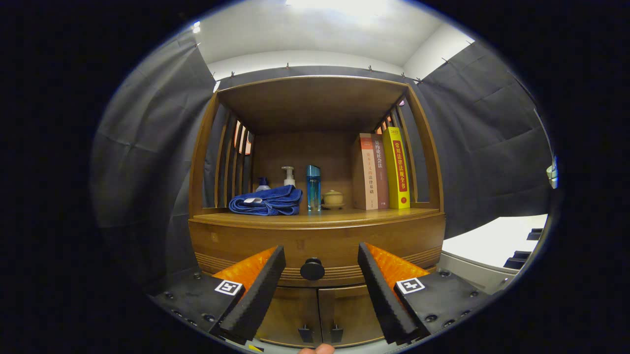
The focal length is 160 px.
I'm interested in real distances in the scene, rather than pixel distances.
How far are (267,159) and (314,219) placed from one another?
459 millimetres

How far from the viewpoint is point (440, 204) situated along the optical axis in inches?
11.51

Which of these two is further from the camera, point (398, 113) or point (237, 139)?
point (237, 139)

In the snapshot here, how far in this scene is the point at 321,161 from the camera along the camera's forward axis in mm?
687

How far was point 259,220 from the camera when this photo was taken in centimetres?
30.6

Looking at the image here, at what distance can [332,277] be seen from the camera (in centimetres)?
25.4

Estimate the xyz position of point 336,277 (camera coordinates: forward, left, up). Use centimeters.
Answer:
(25.4, -3.1, -20.4)

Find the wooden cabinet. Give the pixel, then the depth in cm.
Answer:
[201, 148], 31.7 cm

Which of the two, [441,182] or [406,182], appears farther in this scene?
[406,182]

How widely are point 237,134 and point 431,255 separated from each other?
2.453 feet

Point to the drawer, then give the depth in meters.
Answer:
(315, 246), 0.276 meters

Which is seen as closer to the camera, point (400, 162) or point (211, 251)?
point (211, 251)

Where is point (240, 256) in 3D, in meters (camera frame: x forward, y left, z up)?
(0.260, 0.157, -0.168)

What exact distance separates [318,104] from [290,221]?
1.435 feet

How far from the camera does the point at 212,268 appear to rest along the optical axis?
250mm

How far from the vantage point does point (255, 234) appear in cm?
27.0

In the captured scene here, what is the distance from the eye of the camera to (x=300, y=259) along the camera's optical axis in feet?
0.88

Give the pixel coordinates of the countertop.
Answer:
(315,215)

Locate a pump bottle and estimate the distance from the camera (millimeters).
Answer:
[288,176], 640 millimeters

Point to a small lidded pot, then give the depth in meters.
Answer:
(333,198), 0.584 meters

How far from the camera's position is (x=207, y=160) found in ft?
3.02

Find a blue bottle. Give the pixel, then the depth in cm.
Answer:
(313, 188), 62.0 cm

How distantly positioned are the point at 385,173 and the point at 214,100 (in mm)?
607
